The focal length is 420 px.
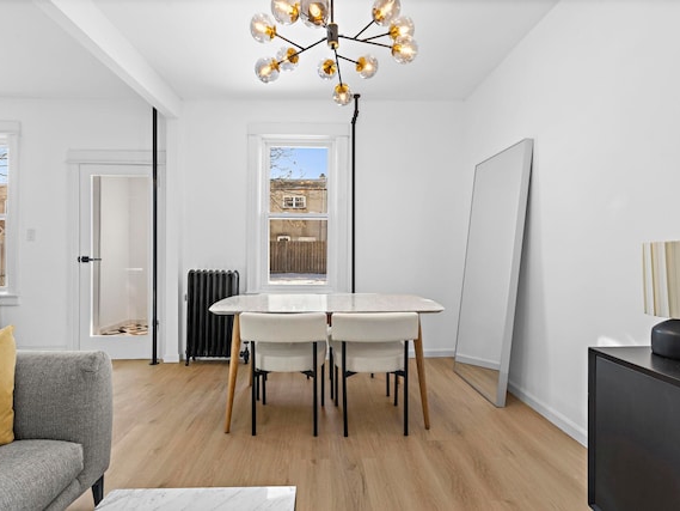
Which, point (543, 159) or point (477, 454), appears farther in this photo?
point (543, 159)

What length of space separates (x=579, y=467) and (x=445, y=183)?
303cm

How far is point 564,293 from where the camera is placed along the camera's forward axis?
2.75 meters

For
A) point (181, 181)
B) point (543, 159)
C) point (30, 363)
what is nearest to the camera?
point (30, 363)

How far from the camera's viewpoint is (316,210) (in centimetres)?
466

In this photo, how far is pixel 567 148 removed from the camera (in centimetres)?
272

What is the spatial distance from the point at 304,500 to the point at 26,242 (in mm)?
4238

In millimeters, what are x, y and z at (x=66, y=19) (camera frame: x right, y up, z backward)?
(-1617, 1390, -2425)

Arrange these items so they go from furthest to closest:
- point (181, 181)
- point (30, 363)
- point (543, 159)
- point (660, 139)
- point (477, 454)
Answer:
1. point (181, 181)
2. point (543, 159)
3. point (477, 454)
4. point (660, 139)
5. point (30, 363)

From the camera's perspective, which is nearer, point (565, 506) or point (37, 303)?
point (565, 506)

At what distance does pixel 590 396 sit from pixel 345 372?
1.35 m

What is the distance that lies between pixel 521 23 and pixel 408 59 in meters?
1.33

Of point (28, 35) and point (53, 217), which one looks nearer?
point (28, 35)

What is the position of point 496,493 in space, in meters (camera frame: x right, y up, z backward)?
(0.74, -1.12, -1.99)

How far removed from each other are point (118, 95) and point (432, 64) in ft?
10.5

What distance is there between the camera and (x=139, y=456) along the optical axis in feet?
7.59

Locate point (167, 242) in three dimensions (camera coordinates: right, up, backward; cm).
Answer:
(-180, 14, -432)

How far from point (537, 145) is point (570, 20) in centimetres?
79

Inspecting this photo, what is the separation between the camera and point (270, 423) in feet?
9.18

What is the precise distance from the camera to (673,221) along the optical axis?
190cm

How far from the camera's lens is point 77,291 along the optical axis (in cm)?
442

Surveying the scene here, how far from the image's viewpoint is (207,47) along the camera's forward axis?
333 centimetres

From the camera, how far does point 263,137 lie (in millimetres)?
4529
